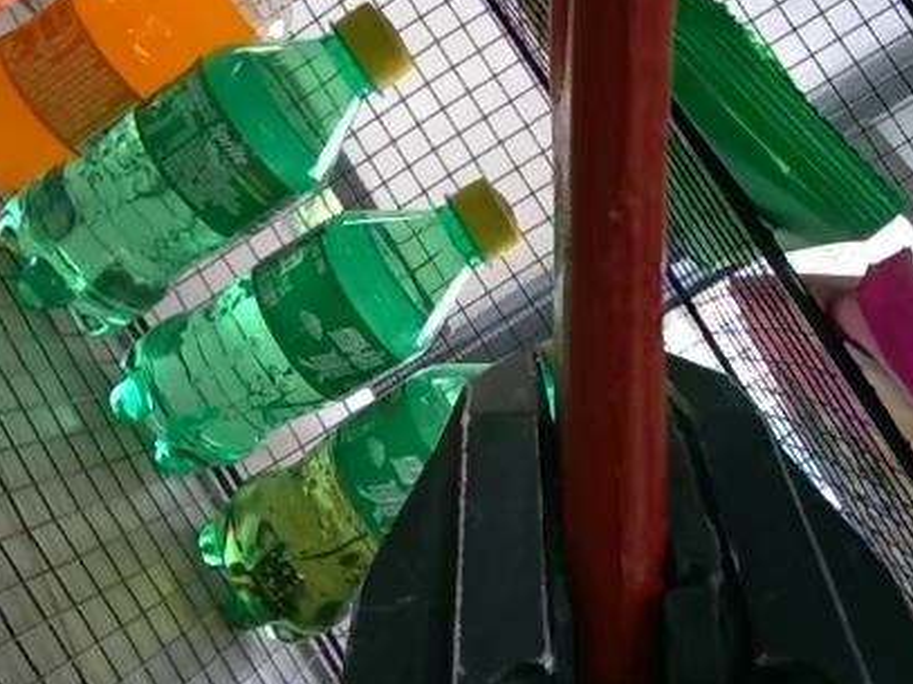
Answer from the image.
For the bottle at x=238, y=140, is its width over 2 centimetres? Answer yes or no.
Yes

